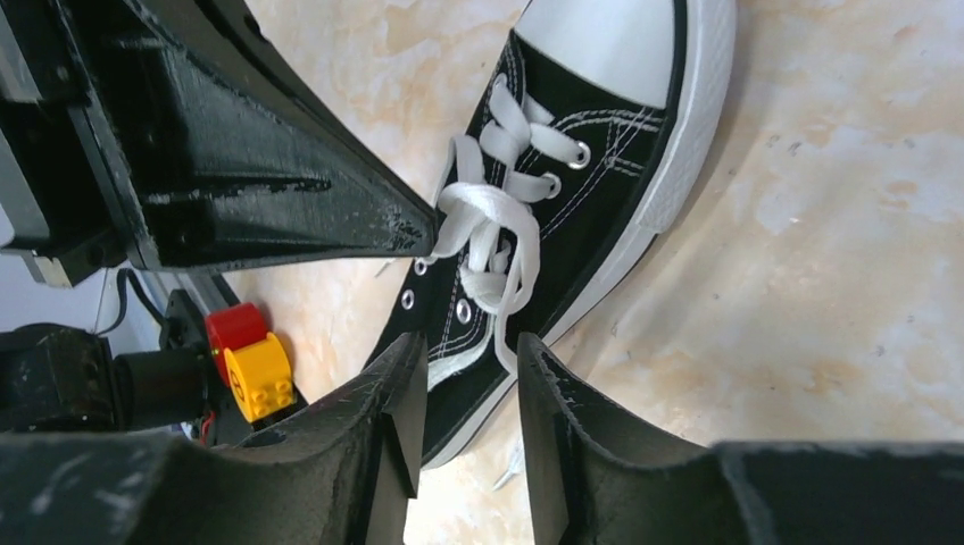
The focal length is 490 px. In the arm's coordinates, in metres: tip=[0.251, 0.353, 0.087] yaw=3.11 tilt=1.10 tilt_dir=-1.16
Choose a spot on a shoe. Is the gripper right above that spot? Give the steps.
Shoe: pixel (576, 156)
Where the gripper would land: (582, 334)
Offset right in the picture ≈ 0.017 m
Offset up in the picture ≈ 0.064 m
Picture right, in the arm's axes = (cos(yaw), sin(yaw)) = (cos(3.11), sin(3.11)) = (-1.000, 0.032)
Picture up, in the arm's axes = (-sin(yaw), cos(yaw)) = (-0.032, -1.000)
Move = offset right · picture right + offset up · picture up = 0.017 · (-1.000, 0.032) + 0.064 · (-0.032, -1.000) = (-0.019, -0.063) m
Target = tip + move = (0.251, 0.353) + (-0.019, -0.063) = (0.232, 0.290) m
Distance to move = √((-0.019)² + (-0.063)²) = 0.066 m
Lined up (within 0.02 m)? 0.066 ≥ 0.02, so no
